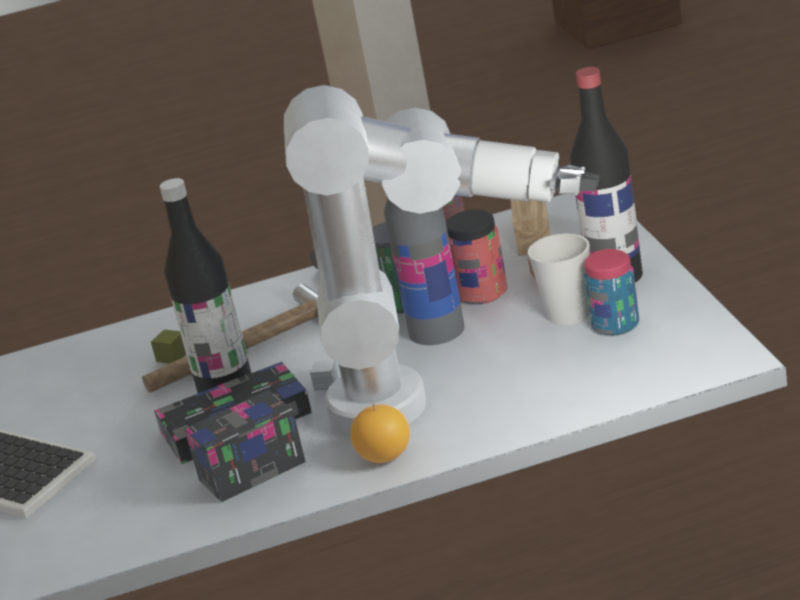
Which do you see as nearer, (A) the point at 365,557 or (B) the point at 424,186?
(B) the point at 424,186

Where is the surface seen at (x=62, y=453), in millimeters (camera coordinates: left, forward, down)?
(425, 2192, 193)

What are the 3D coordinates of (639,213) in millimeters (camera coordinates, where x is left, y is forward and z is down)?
(-581, 4216, -210)

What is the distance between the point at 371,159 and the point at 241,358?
0.385 m

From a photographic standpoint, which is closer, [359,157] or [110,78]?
[359,157]

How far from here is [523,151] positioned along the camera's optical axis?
205.1 centimetres

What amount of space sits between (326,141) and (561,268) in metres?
0.426

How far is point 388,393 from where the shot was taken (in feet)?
6.996

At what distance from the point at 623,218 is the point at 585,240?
7.0 cm

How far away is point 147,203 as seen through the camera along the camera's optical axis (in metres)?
4.793

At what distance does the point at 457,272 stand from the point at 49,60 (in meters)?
3.959

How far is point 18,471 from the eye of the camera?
2175mm

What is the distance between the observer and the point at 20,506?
210.7 cm

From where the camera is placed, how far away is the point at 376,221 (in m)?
3.926

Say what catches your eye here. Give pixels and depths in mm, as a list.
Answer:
- jar [477,256]: 2330 mm
- bottle [201,297]: 2189 mm

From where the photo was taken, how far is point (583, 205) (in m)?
2.298

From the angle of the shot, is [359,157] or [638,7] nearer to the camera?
[359,157]

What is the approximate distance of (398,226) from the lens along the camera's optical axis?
2.220 m
